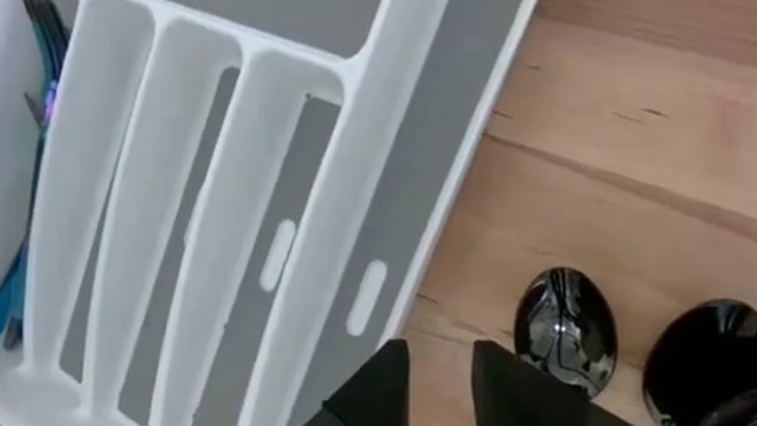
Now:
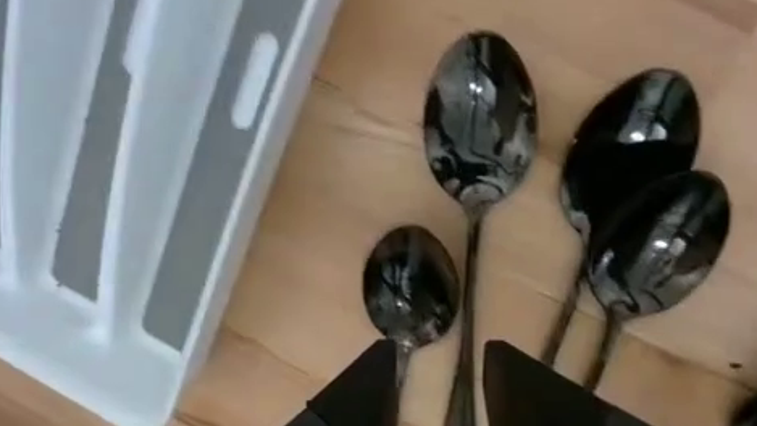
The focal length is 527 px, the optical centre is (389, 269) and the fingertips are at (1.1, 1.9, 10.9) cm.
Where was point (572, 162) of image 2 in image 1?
[653, 373]
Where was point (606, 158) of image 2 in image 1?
[685, 373]
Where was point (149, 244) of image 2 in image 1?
[276, 417]
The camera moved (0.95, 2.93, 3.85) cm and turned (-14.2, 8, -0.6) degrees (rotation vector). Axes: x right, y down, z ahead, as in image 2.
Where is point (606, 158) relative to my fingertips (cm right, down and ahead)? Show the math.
Match in image 1: (685, 373)
Lens distortion: small
Without the rotation = (685, 373) rotated by (14.2, -8, 0.6) degrees = (590, 241)
Disparity in y = 241 - 158 = 83 px
Pixels from centre = 241 - 269 = -28 px
Depth = (focal length * move down - pixels from centre * move ahead) / disparity = (527 * 2.93 - (-28) * 3.85) / 83 = (1544.11 - (-107.8)) / 83 = 1651.91 / 83 = 19.9 cm
Right of the camera = (x - centre x) * depth / focal length = (606 - 389) * 19.9 / 527 = 8.2 cm
Down from the camera = (y - centre y) * depth / focal length = (158 - 269) * 19.9 / 527 = -4.2 cm
Offset = (right, down, depth) - fingertips = (8.2, -4.2, 19.9) - (1.1, 1.9, 10.9) = (7.1, -6.1, 9.0) cm
Would the fingertips close on that exact spot? no
